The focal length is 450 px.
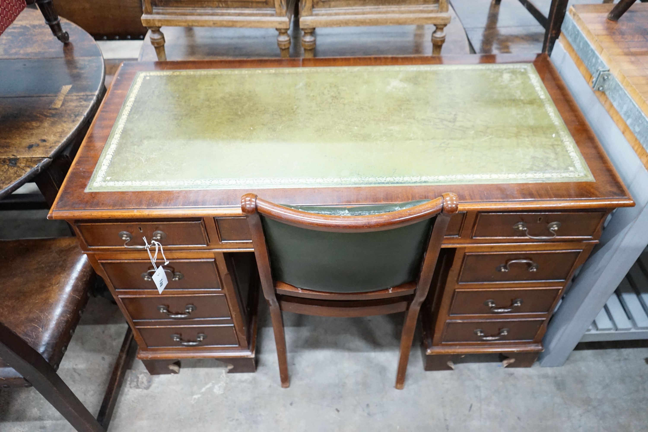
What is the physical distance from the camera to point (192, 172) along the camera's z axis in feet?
4.01

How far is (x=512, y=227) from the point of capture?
1206mm

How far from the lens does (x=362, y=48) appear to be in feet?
6.57

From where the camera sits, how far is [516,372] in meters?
1.75

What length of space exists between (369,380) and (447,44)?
151 centimetres

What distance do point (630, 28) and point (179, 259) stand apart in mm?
1541

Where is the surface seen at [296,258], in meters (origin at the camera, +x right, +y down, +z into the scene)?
(-0.07, 0.11, 1.16)

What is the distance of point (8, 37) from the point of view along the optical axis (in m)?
1.83

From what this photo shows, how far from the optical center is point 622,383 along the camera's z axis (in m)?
1.72

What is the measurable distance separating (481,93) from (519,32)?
98 cm

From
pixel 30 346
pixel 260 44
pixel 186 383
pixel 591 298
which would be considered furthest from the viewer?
pixel 260 44

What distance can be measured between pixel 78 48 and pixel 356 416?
176cm

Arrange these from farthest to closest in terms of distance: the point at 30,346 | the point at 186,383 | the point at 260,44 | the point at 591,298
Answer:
the point at 260,44 > the point at 186,383 > the point at 591,298 > the point at 30,346

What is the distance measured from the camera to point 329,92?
1.49 m

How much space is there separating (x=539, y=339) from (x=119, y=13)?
226cm

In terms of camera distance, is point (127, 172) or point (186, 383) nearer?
point (127, 172)

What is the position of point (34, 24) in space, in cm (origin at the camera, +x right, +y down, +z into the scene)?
(-123, -81, 191)

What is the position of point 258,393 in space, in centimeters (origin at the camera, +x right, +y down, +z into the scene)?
(-25, 67, 171)

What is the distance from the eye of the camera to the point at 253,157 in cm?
126

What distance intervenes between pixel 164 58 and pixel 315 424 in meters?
1.55

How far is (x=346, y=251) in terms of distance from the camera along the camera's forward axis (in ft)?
3.60

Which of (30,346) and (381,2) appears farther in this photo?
(381,2)
